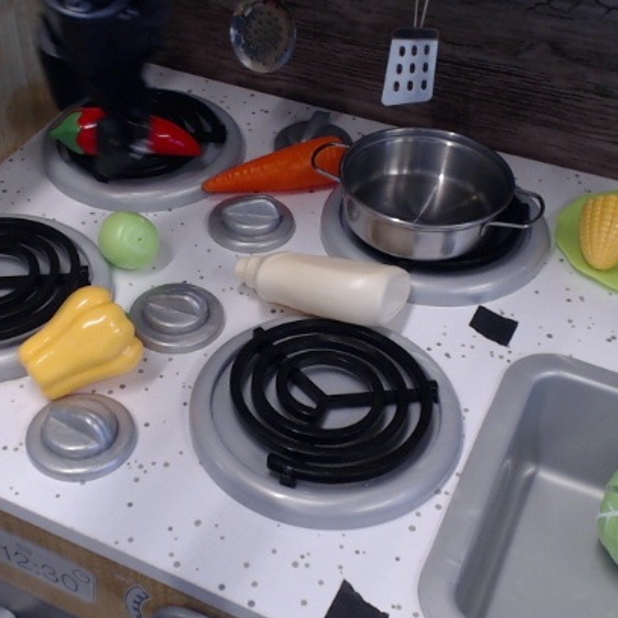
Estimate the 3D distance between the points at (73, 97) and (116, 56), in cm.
8.3
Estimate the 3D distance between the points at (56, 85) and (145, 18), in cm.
9.0
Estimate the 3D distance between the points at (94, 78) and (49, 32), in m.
0.05
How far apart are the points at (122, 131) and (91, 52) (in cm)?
4.3
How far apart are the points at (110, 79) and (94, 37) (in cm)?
3.2
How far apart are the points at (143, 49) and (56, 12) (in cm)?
5.5
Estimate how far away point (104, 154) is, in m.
0.50
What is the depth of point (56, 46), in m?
0.50
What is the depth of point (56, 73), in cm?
51.4
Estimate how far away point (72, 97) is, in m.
0.54
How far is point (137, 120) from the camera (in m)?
0.47
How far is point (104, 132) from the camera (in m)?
0.48
